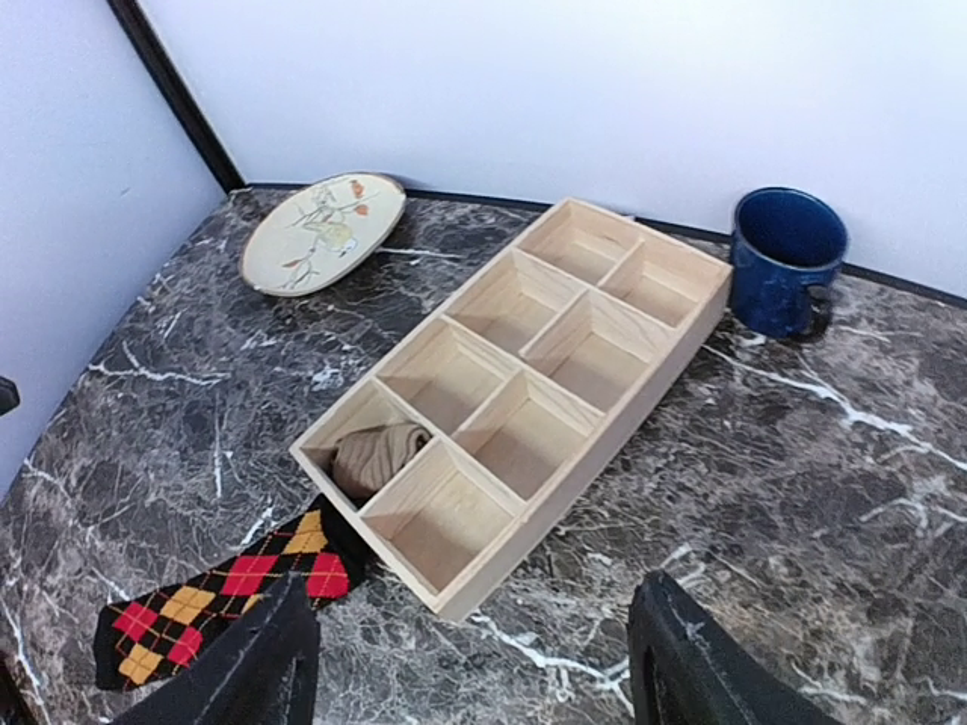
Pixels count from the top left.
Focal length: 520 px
Query: sideways offset the argyle sock at x=153, y=635 vs gripper
(Unit: centimetres) Return JSON. Use signs: + is left.
Result: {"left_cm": 26.0}
Query: Looking down the gripper's axis, how far ahead of the tips is the mug at x=790, y=240 in centimetres? Return JSON.
Result: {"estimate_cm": 29.9}
Query: Am I, at my fingertips, closer than 20 centimeters to the tray at x=535, y=370? Return JSON.
Result: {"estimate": false}
Query: On which side, left or right, of the fingers is the mug at x=790, y=240? Return JSON.
Result: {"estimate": "right"}
